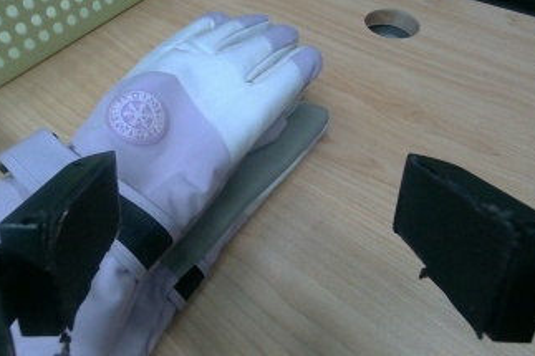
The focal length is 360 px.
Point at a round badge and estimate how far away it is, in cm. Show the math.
Pixel: (138, 115)
Edge pixels: (108, 118), (166, 118)
Size in pixels = 166 - 108 = 58 px
Actual size: about 2.8 cm
Depth = focal length * actual size / size in pixels = 360 * 2.8 / 58 = 17.4 cm
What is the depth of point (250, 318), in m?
0.19
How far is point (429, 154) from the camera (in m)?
0.25
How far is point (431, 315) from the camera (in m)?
0.19
